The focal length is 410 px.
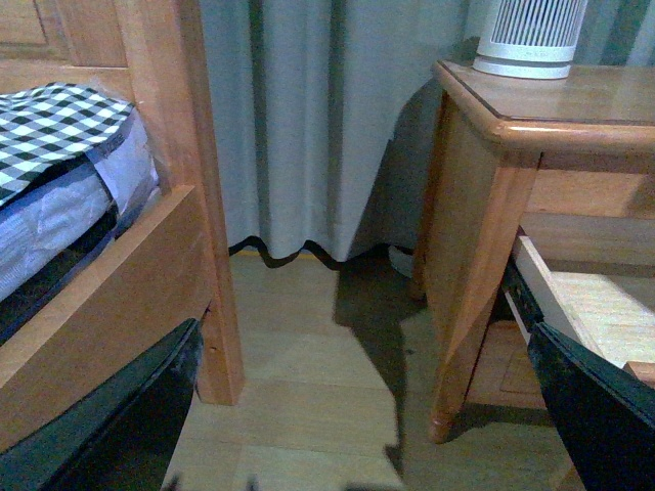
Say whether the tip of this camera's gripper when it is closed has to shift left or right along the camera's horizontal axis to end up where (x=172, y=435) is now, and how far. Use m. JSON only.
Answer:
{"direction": "left", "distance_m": 0.042}

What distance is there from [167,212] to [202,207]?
77 millimetres

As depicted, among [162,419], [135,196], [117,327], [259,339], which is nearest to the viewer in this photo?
[162,419]

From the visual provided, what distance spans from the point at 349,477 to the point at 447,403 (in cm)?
17.7

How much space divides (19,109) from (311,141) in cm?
58.8

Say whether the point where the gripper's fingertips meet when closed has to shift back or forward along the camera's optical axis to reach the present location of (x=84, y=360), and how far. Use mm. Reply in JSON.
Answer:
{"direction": "forward", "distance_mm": 173}

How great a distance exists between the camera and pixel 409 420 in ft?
2.140

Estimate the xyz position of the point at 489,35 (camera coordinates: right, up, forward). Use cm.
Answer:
(23.2, 30.9, 57.8)

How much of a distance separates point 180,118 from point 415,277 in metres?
0.618

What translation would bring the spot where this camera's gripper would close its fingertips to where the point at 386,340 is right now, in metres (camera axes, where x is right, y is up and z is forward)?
(0.108, -0.155, 0.708)

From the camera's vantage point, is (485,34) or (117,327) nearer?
(117,327)

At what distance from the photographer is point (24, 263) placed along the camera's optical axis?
265mm

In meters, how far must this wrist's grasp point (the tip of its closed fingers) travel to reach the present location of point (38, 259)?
0.270

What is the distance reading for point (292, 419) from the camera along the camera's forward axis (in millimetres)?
650

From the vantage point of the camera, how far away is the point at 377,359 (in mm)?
765

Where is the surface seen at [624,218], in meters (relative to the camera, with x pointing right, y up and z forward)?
(0.299, 0.033, 0.406)

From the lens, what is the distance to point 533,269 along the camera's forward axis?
375 mm

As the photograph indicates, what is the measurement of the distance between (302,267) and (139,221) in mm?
671

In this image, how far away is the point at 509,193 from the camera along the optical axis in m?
0.390

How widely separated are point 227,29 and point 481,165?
1.787 ft

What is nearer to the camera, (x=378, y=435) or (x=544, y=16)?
(x=544, y=16)

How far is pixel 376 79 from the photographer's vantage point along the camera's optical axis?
756 mm

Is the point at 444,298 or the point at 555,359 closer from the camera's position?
the point at 555,359

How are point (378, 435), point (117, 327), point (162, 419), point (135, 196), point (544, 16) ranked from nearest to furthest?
point (162, 419) < point (117, 327) < point (135, 196) < point (544, 16) < point (378, 435)

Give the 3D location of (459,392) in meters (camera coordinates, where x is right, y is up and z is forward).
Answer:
(0.172, -0.184, 0.531)

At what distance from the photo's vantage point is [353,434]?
63.1 cm

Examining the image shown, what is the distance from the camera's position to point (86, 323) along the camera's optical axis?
0.276 m
